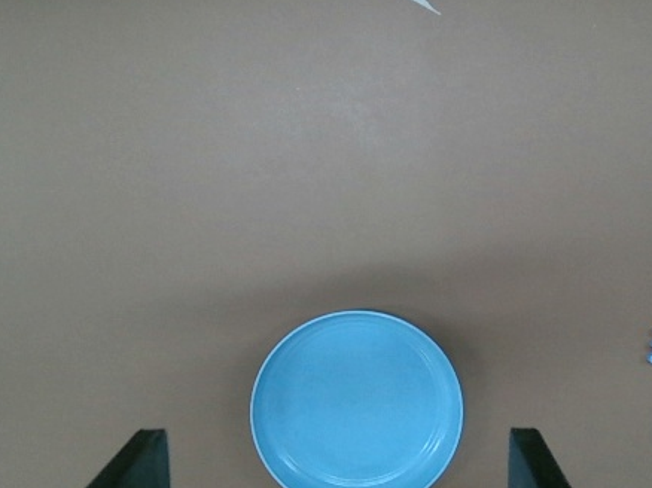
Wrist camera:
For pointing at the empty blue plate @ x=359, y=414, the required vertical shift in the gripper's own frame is down.
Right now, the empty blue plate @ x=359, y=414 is 40.8 cm from the gripper tips.
